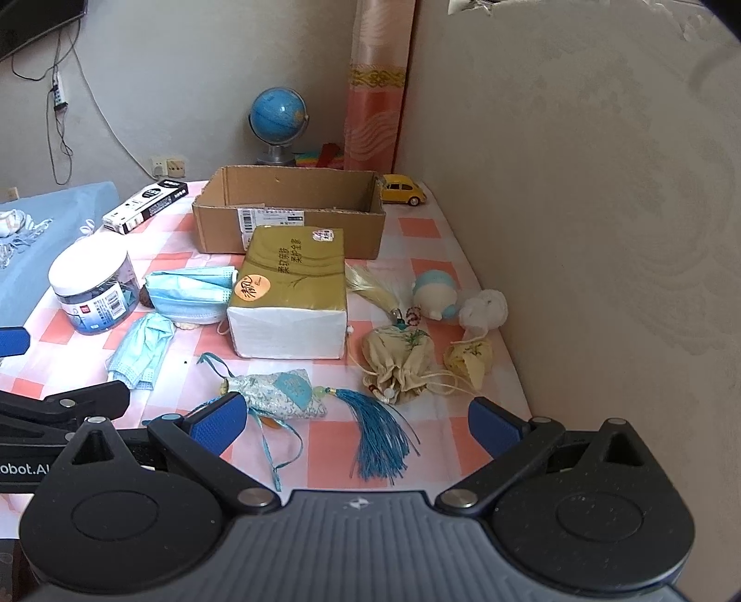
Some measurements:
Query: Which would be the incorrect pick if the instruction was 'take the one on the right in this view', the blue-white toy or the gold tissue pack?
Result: the gold tissue pack
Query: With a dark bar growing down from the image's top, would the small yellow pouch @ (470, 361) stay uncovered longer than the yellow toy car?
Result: yes
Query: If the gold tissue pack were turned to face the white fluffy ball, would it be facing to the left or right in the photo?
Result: right
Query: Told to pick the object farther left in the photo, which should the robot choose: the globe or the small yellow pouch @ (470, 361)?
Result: the globe
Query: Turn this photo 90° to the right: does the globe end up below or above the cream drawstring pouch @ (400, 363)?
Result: above
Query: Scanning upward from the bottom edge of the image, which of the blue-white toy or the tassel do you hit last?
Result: the blue-white toy
